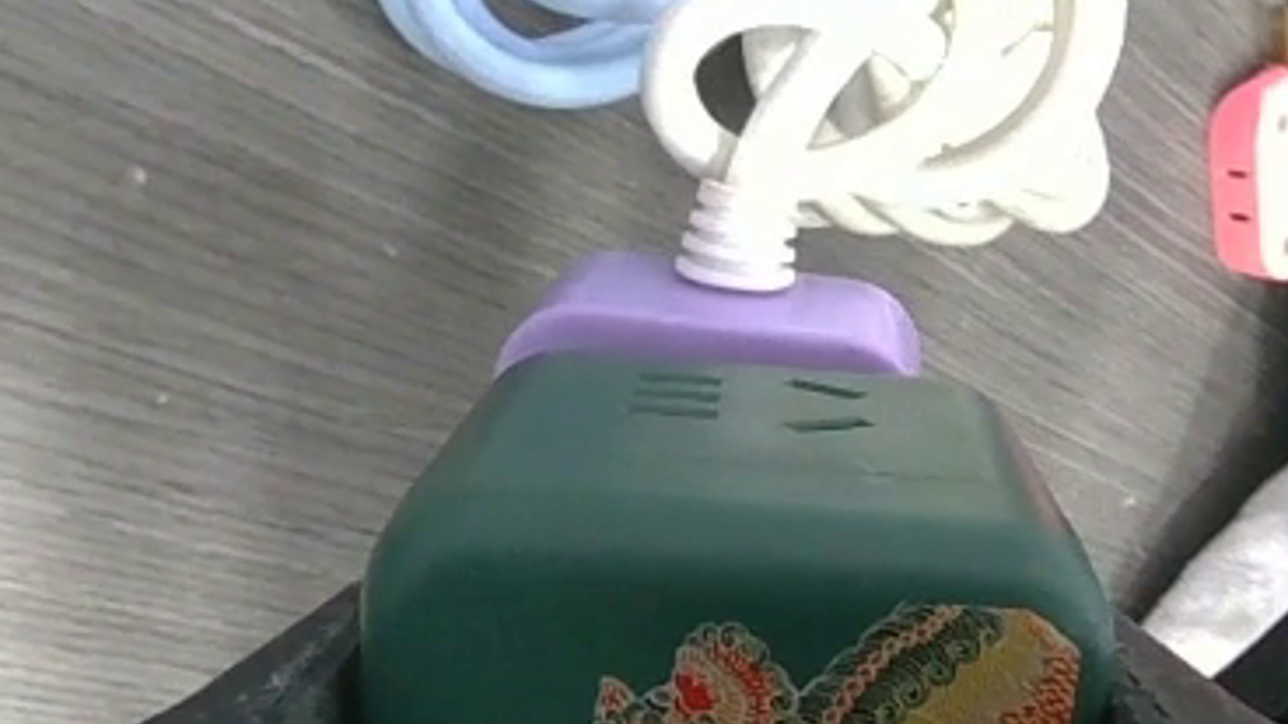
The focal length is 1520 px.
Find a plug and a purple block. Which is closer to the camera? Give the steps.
Plug: pixel (736, 613), depth ≈ 11.0 cm
Purple block: pixel (624, 306), depth ≈ 17.1 cm
Compare the depths: 11.0 < 17.1
Closer to the camera: plug
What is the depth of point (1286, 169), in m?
0.411
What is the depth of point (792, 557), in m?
0.111
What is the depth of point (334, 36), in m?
0.246
